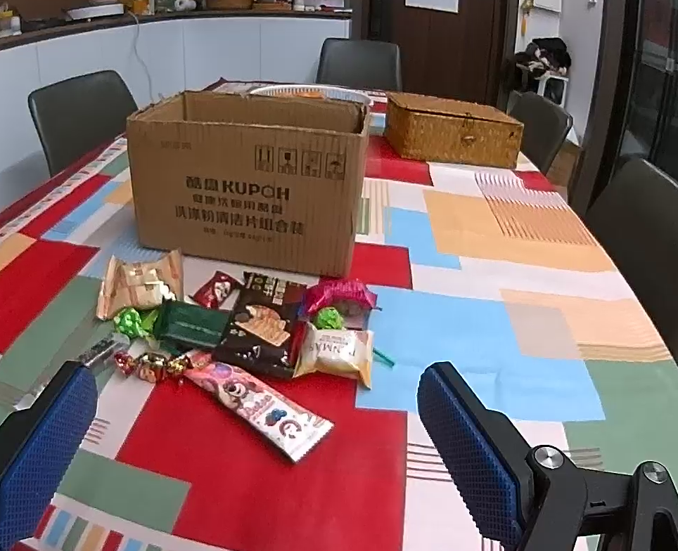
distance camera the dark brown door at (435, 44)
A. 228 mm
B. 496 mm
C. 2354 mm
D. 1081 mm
C
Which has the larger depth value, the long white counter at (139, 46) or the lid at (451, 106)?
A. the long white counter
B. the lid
A
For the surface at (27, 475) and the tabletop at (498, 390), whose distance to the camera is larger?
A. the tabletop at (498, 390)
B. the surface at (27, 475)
A
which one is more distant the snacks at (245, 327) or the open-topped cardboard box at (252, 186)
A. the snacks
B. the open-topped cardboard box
B
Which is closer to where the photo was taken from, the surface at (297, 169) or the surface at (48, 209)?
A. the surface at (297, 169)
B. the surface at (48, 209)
A
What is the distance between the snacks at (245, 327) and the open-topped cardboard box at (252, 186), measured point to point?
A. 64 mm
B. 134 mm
B
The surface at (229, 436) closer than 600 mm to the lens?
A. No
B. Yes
B
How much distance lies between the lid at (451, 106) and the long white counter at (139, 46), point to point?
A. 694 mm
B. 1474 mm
B
